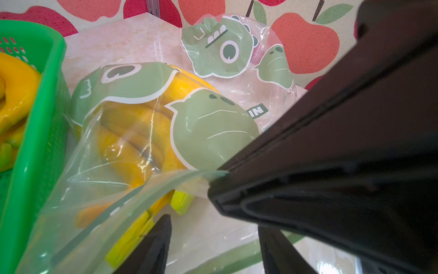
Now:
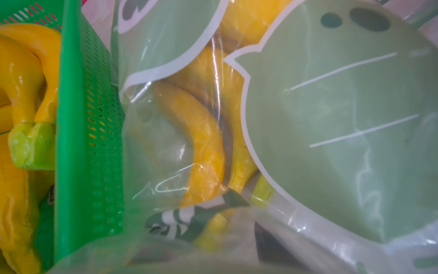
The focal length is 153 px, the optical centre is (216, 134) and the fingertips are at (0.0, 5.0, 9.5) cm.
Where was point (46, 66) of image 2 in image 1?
[10, 89]
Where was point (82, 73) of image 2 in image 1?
[53, 103]
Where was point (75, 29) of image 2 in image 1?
[55, 73]
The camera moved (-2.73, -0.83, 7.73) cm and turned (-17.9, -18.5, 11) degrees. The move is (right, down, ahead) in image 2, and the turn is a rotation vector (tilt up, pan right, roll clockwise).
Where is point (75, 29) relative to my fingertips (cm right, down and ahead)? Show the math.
Same point in image 1: (55, 73)
Lens distortion: small
With the camera's turn undone = (55, 73) rotated by (17.9, 18.5, -11) degrees = (111, 59)
Disparity in x = 111 - 75 = 36 px
Pixels from centre = 111 - 216 = -105 px
Depth = (focal length · move right - pixels from centre · move ahead) / disparity = (153 · (-2.73) - (-105) · 7.73) / 36 = (-417.69 - (-811.65)) / 36 = 393.96 / 36 = 10.9 cm
Right of the camera ≈ -10.1 cm
Down from the camera ≈ -7.0 cm
From the fingertips = (right, down, depth) - fingertips = (-10.1, -7.0, 10.9) - (0.0, 5.0, 9.5) = (-10.1, -12.0, 1.4) cm
Is that point where the fingertips would close? no
